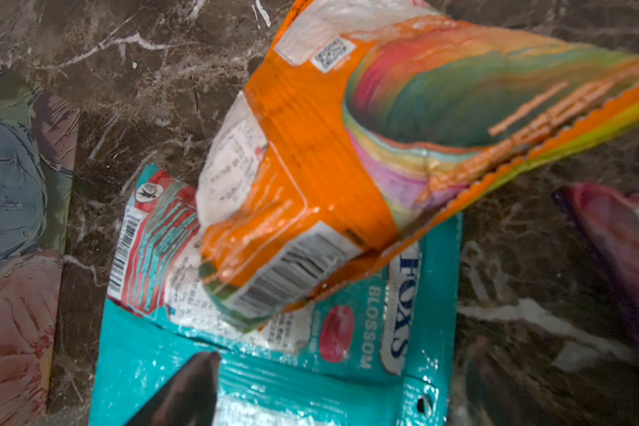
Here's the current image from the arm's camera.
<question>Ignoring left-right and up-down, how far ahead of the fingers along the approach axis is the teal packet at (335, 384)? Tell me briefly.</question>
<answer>Estimated 1.1 centimetres.</answer>
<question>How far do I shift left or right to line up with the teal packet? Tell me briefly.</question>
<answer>Roughly 0.2 centimetres to the left.</answer>
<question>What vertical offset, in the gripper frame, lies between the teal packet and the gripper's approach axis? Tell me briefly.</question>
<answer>Offset is 2.2 centimetres down.</answer>
